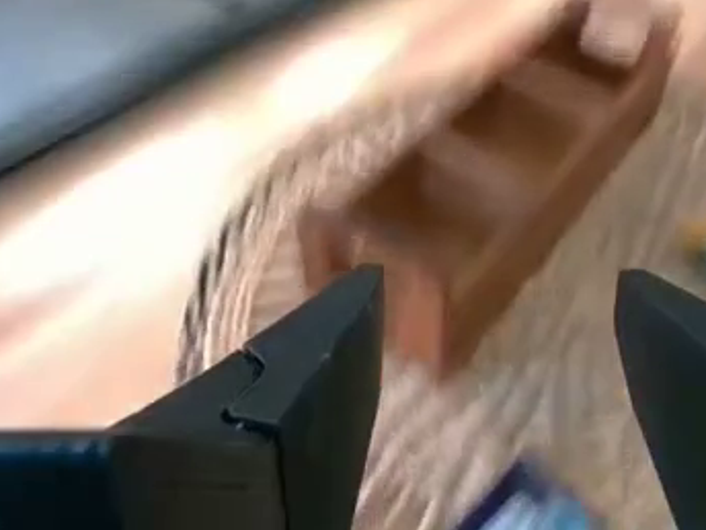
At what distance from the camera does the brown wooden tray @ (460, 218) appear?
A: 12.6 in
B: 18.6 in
A
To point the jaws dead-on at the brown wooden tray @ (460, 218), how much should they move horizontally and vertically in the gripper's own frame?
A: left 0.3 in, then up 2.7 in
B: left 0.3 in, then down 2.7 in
B
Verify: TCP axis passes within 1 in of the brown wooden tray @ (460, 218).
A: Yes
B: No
B
